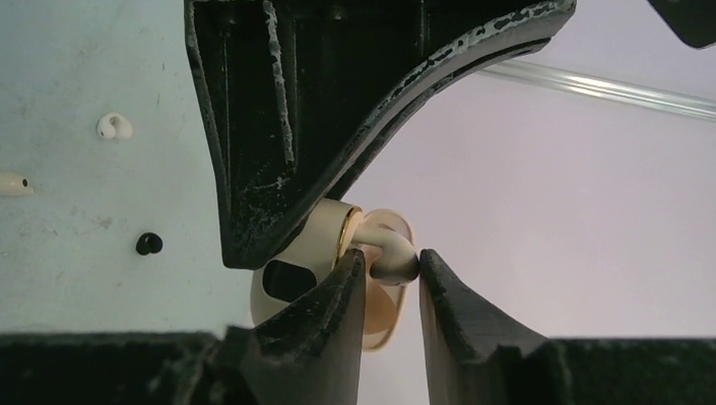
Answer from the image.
[request] Which of point (436, 121) and point (117, 73) is the camera farther from?
(a) point (436, 121)
(b) point (117, 73)
[reply] a
[request] What's the additional depth of point (497, 182) compared with point (45, 269)?
(a) 105.9cm
(b) 49.5cm
[reply] b
[request] is point (534, 195) closer than 60cm to the camera
(a) No
(b) Yes
[reply] a
